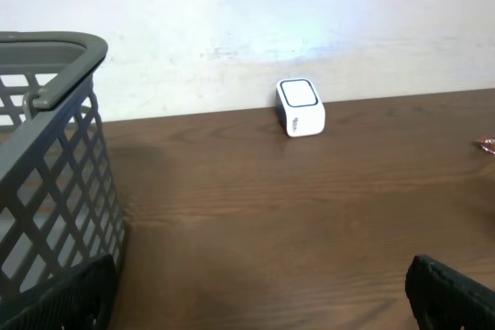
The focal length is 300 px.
the grey basket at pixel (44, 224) observed depth (m): 0.206
side shift to align with the grey basket (m): left 0.150
